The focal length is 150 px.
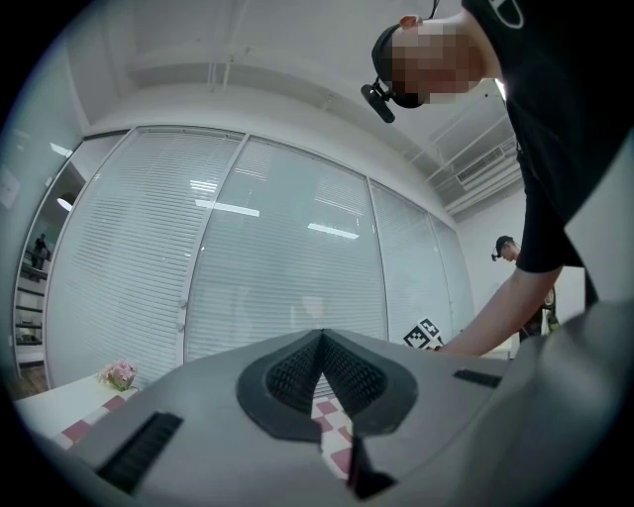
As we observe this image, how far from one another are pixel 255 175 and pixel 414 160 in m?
2.78

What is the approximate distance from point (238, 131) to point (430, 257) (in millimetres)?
2172

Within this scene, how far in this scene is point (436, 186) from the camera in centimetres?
251.9

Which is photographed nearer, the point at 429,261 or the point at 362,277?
the point at 362,277

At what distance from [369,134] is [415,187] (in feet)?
3.65

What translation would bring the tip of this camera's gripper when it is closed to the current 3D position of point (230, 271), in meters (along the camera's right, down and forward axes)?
(-0.411, 0.027, 0.510)

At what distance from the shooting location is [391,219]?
1279mm

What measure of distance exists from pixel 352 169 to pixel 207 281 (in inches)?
55.13

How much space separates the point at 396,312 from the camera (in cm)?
93.2

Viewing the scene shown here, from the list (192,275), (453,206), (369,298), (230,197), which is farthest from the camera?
(453,206)

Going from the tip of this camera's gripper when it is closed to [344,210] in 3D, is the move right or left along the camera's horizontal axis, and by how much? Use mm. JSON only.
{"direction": "right", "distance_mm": 176}

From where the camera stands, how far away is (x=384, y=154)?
1.81 metres

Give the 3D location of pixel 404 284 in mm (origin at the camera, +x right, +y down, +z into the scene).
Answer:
(670, 238, 1061)

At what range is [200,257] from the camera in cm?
57.9

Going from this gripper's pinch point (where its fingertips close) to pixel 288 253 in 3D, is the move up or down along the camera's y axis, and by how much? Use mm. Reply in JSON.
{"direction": "up", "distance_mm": 55}

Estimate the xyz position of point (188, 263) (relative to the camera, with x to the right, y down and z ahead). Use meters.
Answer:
(-0.579, 0.043, 0.541)

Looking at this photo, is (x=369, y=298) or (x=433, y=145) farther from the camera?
(x=433, y=145)

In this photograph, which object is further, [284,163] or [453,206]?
[453,206]

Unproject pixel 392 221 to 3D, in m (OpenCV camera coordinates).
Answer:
(0.682, -0.304, 1.277)

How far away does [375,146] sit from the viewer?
1806mm

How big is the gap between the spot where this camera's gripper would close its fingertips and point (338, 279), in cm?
73.7

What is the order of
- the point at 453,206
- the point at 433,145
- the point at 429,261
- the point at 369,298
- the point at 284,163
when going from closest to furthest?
the point at 369,298
the point at 284,163
the point at 429,261
the point at 433,145
the point at 453,206

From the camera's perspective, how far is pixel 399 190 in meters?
1.56

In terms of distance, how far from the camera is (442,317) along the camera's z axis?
1.19 metres

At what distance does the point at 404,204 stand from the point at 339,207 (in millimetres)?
986

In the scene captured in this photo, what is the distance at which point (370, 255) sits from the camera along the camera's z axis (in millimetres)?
1001

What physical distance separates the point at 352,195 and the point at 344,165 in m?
0.34
